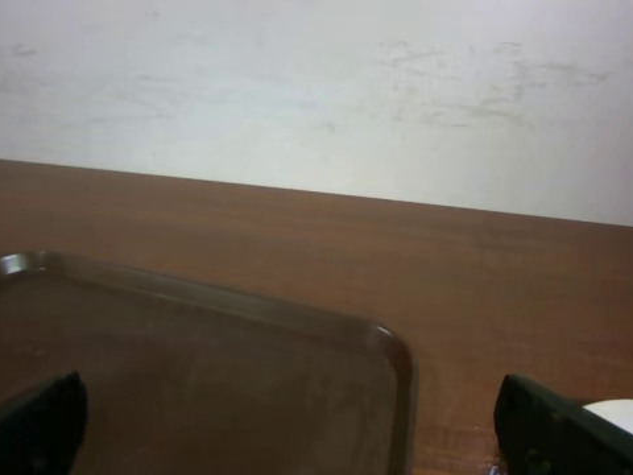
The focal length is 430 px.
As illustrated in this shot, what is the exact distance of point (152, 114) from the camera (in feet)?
1.994

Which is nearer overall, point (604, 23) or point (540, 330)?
point (540, 330)

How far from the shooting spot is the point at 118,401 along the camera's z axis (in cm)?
28.6

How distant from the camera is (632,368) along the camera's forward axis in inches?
14.00

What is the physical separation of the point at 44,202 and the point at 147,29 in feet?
0.885

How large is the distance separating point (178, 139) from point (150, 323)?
34.8 centimetres

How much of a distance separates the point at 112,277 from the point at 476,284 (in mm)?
364

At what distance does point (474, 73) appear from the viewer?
1.760 ft

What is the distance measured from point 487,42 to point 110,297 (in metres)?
0.506

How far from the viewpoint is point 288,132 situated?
23.48 inches

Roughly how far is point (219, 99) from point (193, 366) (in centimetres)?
39.6

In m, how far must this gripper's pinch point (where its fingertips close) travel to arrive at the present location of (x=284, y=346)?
0.257

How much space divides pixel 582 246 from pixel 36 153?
0.799 meters

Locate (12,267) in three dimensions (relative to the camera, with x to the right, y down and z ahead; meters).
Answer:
(-0.304, 0.030, 0.406)

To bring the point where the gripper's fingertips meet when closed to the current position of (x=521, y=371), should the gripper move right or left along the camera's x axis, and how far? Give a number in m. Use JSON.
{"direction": "right", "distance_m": 0.165}

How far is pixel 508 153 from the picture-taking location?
57.6 centimetres

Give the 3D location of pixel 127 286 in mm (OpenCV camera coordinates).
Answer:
(-181, 47, 398)

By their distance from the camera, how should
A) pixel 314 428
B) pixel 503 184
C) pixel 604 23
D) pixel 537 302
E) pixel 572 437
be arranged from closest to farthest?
pixel 572 437, pixel 314 428, pixel 537 302, pixel 604 23, pixel 503 184

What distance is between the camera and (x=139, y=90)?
594 mm

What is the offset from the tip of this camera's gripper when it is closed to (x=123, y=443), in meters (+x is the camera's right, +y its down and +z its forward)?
(-0.115, 0.095, 0.165)

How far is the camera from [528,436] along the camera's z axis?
8.5cm

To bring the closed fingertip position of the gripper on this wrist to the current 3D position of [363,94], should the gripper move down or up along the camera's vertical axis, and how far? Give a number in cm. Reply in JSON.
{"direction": "up", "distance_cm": 22.1}

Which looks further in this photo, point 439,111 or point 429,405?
point 439,111

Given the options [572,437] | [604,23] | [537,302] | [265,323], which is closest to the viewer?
[572,437]

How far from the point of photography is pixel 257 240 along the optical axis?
0.495 m

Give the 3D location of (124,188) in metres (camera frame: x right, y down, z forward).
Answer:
(-0.280, -0.072, 0.606)
